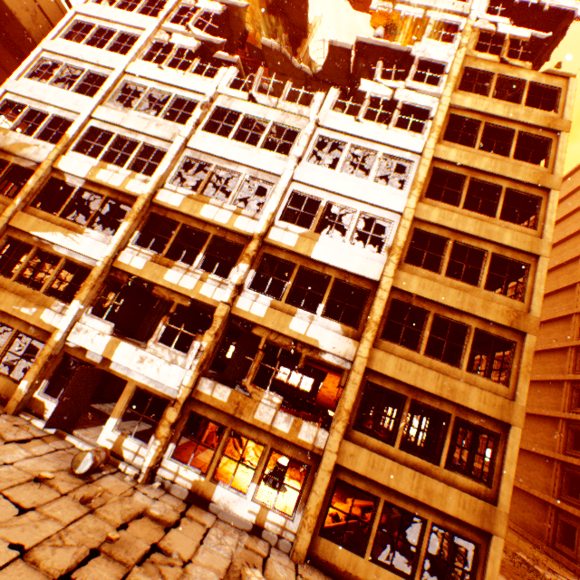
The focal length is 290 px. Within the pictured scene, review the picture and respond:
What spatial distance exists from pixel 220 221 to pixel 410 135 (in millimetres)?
8866

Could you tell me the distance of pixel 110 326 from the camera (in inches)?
410

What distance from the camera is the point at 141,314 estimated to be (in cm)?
1605

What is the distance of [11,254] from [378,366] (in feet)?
68.9

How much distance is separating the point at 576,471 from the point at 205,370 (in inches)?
1069

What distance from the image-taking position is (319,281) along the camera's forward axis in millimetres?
13617

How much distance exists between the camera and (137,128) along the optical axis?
42.7ft

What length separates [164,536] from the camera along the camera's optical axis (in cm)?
671

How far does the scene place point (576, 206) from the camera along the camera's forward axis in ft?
97.0

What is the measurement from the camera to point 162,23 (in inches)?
599

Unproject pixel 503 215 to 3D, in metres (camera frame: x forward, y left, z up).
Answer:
(13.65, -10.04, 3.52)

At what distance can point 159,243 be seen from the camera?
56.9 feet

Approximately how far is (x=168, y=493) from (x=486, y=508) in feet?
30.2

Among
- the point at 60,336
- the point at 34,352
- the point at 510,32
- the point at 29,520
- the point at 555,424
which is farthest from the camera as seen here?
the point at 555,424

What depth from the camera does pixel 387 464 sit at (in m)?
8.65

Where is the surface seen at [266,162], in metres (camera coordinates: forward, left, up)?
(12.16, 0.97, 5.34)

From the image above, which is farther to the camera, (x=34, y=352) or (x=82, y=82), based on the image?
(x=34, y=352)

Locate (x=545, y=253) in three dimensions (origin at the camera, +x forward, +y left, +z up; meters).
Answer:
(10.45, -9.20, 1.32)

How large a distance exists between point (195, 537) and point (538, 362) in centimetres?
3294

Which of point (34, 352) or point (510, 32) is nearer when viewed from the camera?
point (510, 32)

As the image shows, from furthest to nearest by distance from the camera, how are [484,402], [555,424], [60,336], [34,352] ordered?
[555,424] → [34,352] → [60,336] → [484,402]

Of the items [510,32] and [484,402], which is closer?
[484,402]

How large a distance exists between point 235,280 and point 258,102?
28.8ft
